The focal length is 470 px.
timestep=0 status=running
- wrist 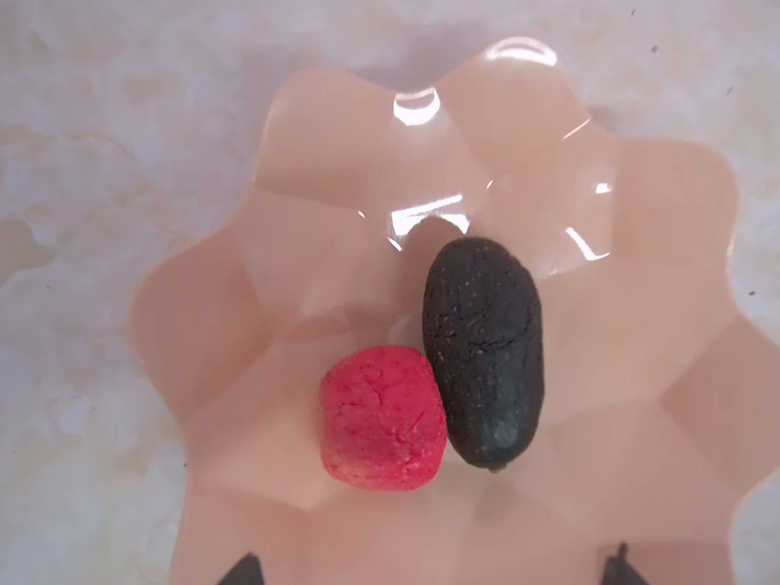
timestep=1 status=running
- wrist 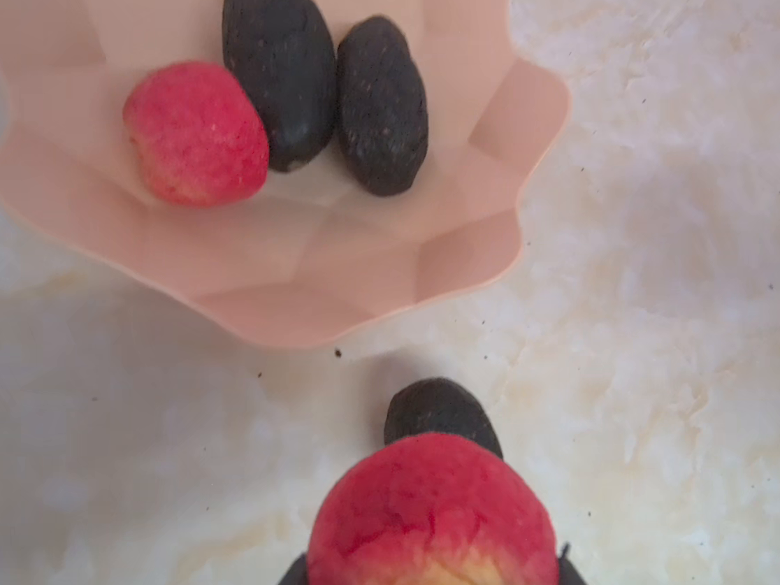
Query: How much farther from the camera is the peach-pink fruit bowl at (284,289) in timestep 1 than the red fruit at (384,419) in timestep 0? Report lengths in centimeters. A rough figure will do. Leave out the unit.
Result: 4
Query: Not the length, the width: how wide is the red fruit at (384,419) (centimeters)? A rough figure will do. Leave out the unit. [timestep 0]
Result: 5
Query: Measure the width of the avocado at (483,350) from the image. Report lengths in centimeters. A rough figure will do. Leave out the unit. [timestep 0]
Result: 5
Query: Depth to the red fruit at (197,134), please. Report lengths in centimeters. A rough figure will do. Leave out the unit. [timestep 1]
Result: 18
